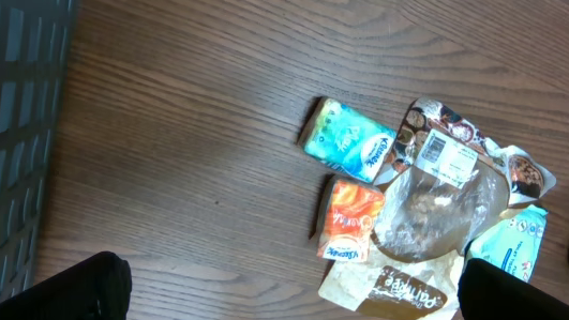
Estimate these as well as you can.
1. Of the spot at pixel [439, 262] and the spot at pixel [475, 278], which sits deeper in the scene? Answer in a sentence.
Between the spot at pixel [439, 262] and the spot at pixel [475, 278], the object deeper in the scene is the spot at pixel [439, 262].
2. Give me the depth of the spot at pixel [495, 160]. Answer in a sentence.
In camera coordinates, the spot at pixel [495, 160] has a depth of 12.6 in.
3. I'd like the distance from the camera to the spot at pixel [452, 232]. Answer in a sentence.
The z-distance from the camera to the spot at pixel [452, 232] is 13.2 in.
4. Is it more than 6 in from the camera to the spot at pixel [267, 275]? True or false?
true
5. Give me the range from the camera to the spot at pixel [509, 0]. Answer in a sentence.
Judging by eye, the spot at pixel [509, 0] is 13.1 in from the camera.
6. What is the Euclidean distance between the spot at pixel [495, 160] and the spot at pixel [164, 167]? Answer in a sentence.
The distance separating the spot at pixel [495, 160] and the spot at pixel [164, 167] is roughly 12.0 in.
